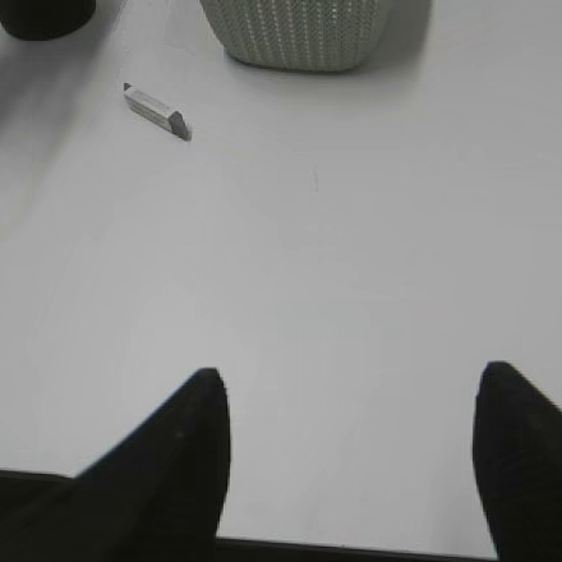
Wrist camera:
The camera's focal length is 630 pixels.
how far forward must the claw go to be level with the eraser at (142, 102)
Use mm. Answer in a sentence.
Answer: To be level with the eraser at (142, 102), the gripper must still advance 362 millimetres.
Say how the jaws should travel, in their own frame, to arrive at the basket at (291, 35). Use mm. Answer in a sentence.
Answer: Move the gripper 38 millimetres to the left, 49 millimetres up and 379 millimetres forward.
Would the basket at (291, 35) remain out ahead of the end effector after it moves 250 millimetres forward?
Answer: Yes.
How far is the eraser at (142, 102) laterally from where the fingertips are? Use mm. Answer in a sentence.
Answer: With respect to the gripper tips, the lateral displacement of the eraser at (142, 102) is 143 millimetres to the left.
